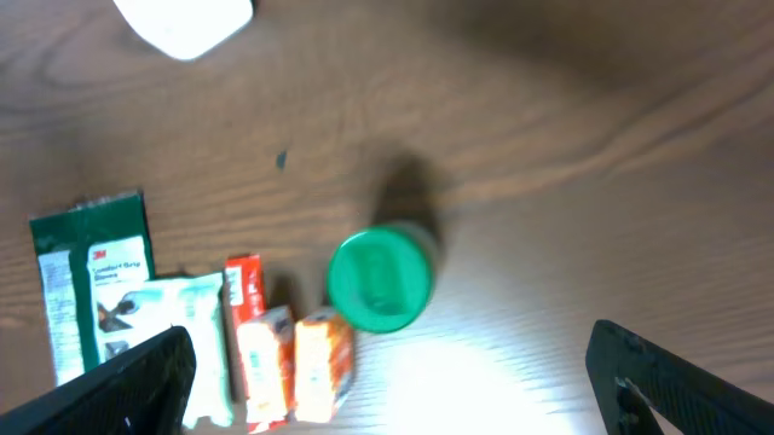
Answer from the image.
Projected onto the approach axis, the distance from the fingertips to the orange box at pixel (x=323, y=330) comes to 15.0 centimetres.
To line the gripper up with the orange box at pixel (x=323, y=330), it needs to move 4.4 centimetres to the left.
